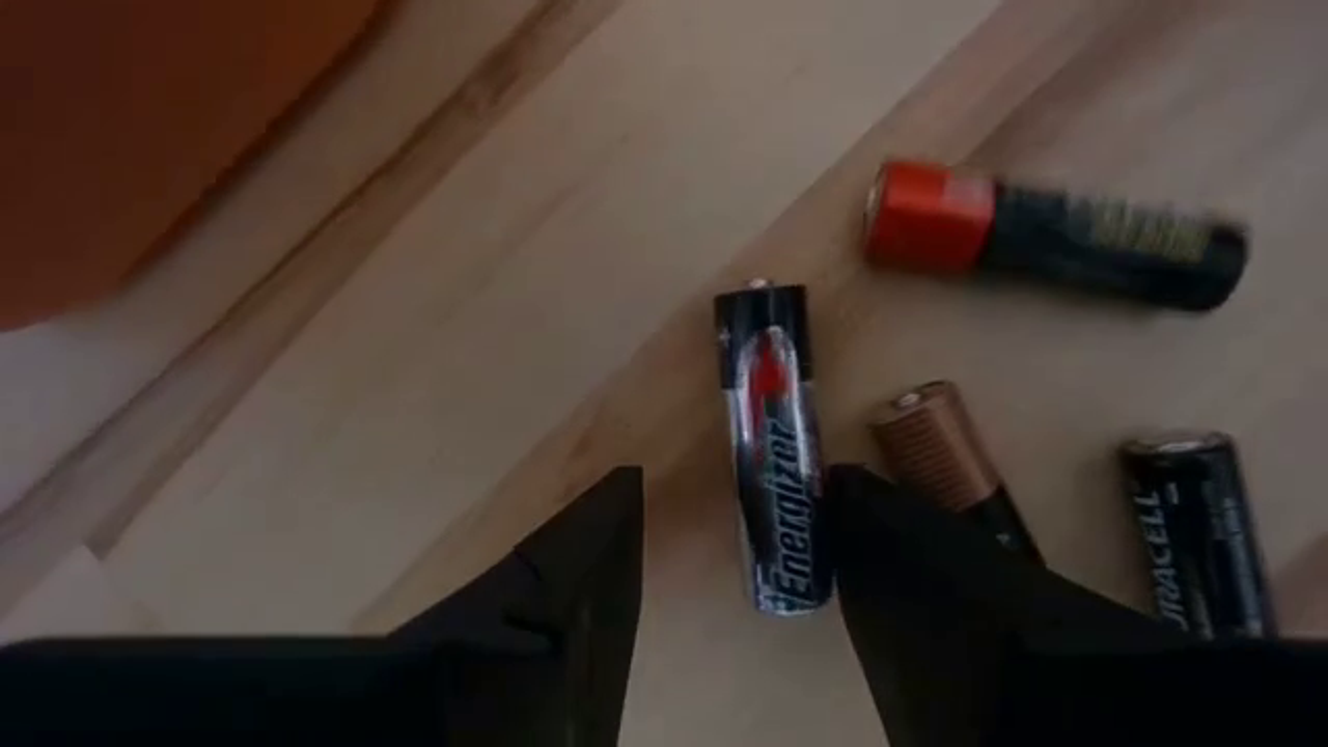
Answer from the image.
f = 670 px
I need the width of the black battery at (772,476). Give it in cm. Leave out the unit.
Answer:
1.3
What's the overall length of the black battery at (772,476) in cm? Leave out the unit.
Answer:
5.1
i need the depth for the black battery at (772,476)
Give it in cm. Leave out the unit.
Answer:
10.2
